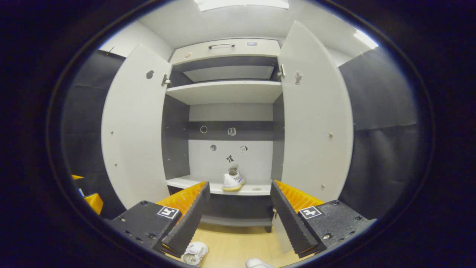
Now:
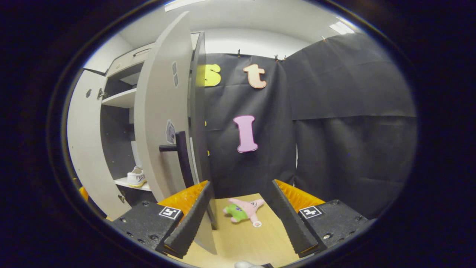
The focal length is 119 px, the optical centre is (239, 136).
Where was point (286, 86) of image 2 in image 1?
hidden
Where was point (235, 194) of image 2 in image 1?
hidden
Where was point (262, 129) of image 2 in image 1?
hidden
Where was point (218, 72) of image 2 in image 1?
hidden
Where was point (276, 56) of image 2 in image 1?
hidden
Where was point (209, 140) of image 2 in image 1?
hidden
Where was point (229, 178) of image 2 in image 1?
hidden
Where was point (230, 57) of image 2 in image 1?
hidden
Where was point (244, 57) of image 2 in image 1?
hidden
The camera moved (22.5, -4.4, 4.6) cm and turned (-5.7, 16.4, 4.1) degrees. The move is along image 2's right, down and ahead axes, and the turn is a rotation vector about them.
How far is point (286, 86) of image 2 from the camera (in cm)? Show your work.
Same point in image 1: hidden, so can't triangulate
Depth by eye ~ 93.4 cm
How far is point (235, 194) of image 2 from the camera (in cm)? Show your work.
Same point in image 1: hidden, so can't triangulate
Depth by eye ~ 98.3 cm
